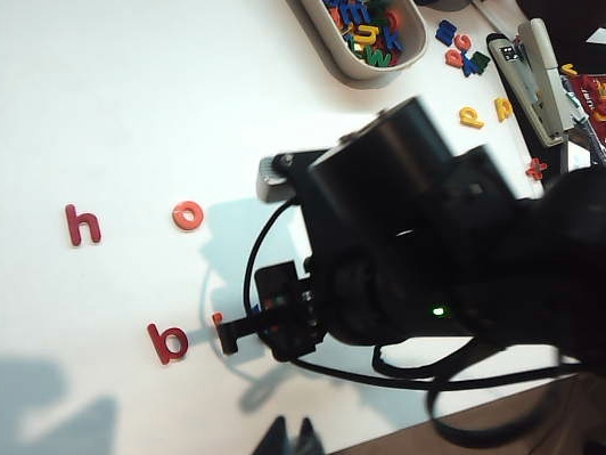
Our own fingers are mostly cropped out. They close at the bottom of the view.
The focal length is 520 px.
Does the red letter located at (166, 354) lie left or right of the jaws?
left
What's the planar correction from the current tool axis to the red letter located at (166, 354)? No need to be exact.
left: 125 millimeters; down: 191 millimeters
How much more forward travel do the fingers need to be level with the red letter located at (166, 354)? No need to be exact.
229 millimeters
